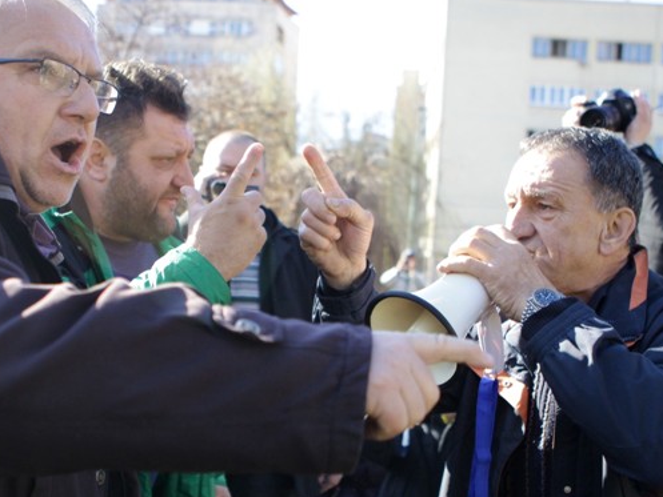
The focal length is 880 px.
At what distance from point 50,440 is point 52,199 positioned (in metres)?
0.98

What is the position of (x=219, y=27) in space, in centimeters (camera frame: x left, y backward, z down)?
(743, -5783, -1466)

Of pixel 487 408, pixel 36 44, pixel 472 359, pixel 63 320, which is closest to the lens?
pixel 63 320

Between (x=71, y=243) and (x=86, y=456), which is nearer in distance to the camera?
(x=86, y=456)

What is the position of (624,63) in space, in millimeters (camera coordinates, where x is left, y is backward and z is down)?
(-16449, -50864, -10425)

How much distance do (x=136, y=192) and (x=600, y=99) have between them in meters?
2.31

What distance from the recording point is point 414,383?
126 centimetres

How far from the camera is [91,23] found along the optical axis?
7.00ft

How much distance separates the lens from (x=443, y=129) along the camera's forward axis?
49.2 metres

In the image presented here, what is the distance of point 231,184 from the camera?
2.41 metres

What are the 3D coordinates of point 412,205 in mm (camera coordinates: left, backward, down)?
(-4151, -45482, -2188)

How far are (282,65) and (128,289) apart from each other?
189 feet

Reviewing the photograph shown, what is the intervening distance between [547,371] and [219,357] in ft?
3.94

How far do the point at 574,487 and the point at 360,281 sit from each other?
2.74ft

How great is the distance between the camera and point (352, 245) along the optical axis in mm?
2640

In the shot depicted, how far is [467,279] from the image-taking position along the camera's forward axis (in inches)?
88.7

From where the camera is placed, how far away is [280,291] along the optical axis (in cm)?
425

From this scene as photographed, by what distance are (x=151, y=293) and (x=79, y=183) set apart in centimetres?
222

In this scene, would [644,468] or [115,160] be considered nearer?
[644,468]

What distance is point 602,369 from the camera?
210 cm

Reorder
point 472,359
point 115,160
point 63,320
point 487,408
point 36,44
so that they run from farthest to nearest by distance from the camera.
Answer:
point 115,160 → point 487,408 → point 36,44 → point 472,359 → point 63,320

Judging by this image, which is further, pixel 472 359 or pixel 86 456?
pixel 472 359

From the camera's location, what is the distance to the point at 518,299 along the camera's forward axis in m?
2.22
